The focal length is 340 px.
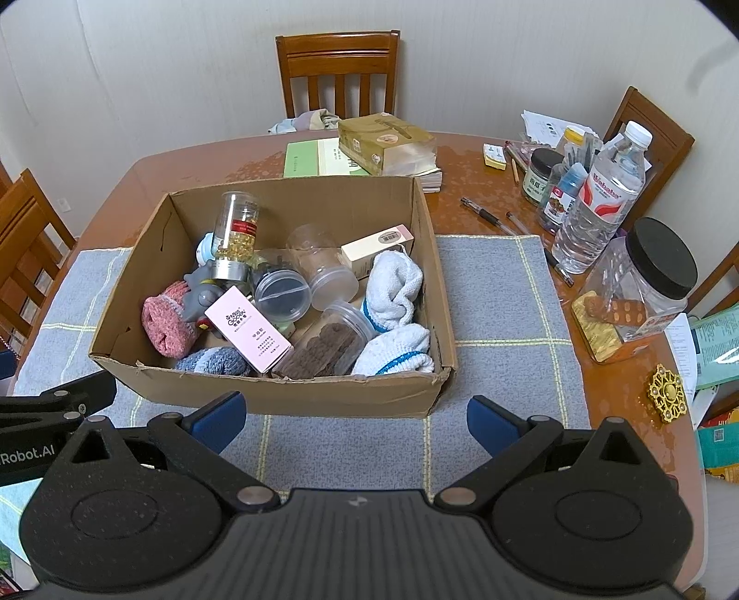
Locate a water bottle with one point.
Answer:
(600, 199)

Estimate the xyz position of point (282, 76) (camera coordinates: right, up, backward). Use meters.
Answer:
(-0.241, 0.777, -0.894)

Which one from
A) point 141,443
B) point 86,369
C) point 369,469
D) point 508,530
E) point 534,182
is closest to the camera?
point 508,530

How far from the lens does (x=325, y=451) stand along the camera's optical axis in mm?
290

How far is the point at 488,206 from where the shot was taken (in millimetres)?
475

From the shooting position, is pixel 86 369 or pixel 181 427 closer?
pixel 181 427

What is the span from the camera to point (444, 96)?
995mm

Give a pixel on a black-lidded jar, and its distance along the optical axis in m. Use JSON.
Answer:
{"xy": [647, 285], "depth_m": 0.235}

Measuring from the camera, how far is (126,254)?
0.438 metres

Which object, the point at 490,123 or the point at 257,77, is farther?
the point at 490,123

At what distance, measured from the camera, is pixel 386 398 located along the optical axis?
24.3cm

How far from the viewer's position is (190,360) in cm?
30.0

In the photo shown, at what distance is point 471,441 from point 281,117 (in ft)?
3.984

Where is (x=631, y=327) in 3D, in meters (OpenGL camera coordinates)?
(0.284, -0.011, -0.275)

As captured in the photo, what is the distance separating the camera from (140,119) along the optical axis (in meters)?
1.005

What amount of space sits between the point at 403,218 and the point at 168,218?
0.899 feet

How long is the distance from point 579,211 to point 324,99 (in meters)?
0.973

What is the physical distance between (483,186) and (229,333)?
0.445 metres

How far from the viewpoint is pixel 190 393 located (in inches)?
10.05
